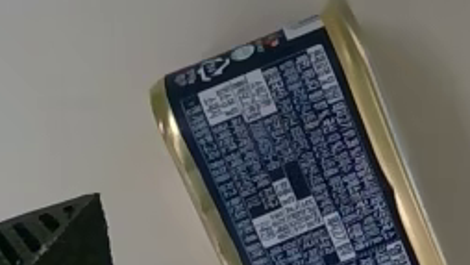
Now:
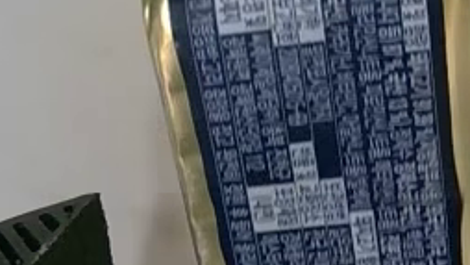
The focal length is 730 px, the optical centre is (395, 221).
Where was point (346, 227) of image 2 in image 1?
[323, 227]
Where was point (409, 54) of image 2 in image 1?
[332, 105]
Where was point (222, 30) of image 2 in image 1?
[212, 122]
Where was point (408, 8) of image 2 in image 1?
[322, 77]
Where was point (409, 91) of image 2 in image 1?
[338, 127]
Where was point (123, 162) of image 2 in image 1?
[151, 259]
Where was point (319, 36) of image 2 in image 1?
[272, 109]
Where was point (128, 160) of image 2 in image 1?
[155, 256]
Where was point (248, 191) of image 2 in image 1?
[253, 222]
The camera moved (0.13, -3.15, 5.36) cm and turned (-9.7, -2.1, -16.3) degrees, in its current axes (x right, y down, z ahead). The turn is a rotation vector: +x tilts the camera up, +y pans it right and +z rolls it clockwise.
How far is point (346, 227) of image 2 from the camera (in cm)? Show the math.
Match in image 1: (323, 227)
Lens distortion: small
With the camera's turn undone = (323, 227) rotated by (9.7, 2.1, 16.3) degrees = (368, 87)
Disparity in y = 87 − 227 = -140 px
Pixels from centre = 87 − 221 = -134 px
Depth = (focal length × move down − pixels from centre × move ahead) ÷ disparity = (730 × (-3.15) − (-134) × 5.36) ÷ (-140) = (-2299.5 − (-718.24)) ÷ (-140) = -1581.26 ÷ (-140) = 11.3 cm
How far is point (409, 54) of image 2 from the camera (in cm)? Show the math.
Match in image 1: (332, 105)
Lens distortion: small
With the camera's turn undone = (332, 105) rotated by (9.7, 2.1, 16.3) degrees = (411, -35)
Disparity in y = -35 − 54 = -89 px
Pixels from centre = -35 − 221 = -256 px
Depth = (focal length × move down − pixels from centre × move ahead) ÷ disparity = (730 × (-3.15) − (-256) × 5.36) ÷ (-89) = (-2299.5 − (-1372.16)) ÷ (-89) = -927.34 ÷ (-89) = 10.4 cm
